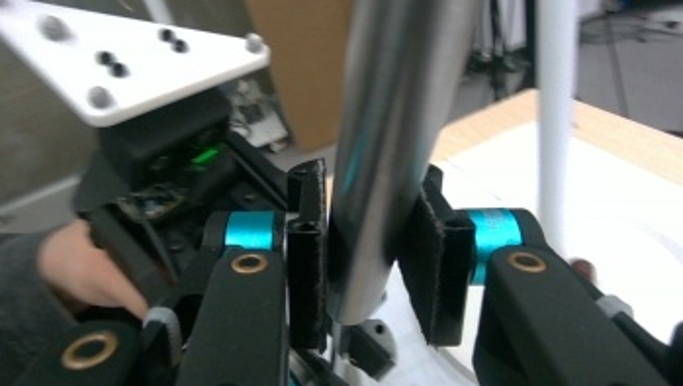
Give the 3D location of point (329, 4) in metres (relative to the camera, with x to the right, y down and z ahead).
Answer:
(-0.046, -0.718, 1.594)

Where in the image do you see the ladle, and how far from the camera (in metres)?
(402,91), 0.065 metres

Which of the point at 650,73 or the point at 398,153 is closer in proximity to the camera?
the point at 398,153

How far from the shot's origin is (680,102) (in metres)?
1.584

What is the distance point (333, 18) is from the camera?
1620 mm

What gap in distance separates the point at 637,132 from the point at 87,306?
1.881 feet

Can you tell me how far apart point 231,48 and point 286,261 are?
3.61 inches

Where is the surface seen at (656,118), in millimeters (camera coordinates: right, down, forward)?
(1108, -264, 1547)

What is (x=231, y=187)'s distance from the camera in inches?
6.84

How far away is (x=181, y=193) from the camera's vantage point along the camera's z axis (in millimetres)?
158

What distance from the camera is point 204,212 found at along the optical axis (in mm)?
168

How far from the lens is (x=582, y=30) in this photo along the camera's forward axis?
7.388 ft

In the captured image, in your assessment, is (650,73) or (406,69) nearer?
(406,69)

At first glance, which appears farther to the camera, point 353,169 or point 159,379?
point 353,169

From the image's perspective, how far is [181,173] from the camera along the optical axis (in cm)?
16.2

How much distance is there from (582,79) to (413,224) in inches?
83.99

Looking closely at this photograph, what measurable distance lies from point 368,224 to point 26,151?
107.44 inches

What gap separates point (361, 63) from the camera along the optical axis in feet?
0.214
